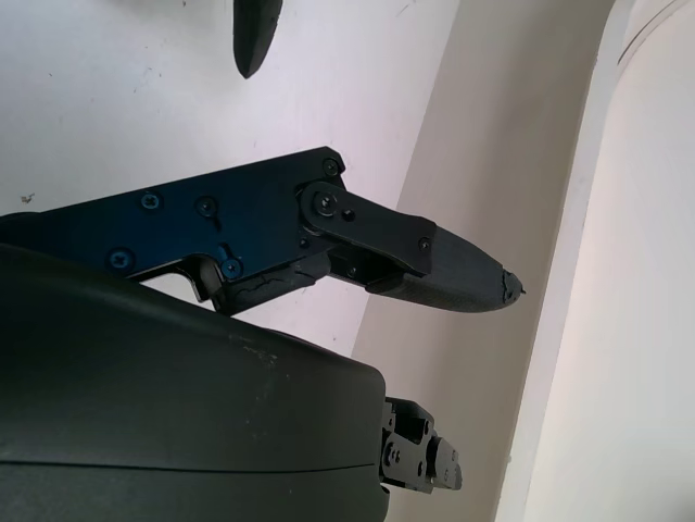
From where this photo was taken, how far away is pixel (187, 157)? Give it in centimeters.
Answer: Somewhere near 27.6 centimeters.
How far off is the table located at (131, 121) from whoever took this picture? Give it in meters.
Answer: It's roughly 0.236 meters from the lens.
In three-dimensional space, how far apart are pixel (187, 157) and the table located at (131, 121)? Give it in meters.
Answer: roughly 0.044 meters
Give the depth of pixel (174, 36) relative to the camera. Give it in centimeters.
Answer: Roughly 24.9 centimeters from the viewpoint.
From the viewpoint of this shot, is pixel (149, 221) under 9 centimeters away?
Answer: yep
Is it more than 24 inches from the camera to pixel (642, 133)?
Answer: yep
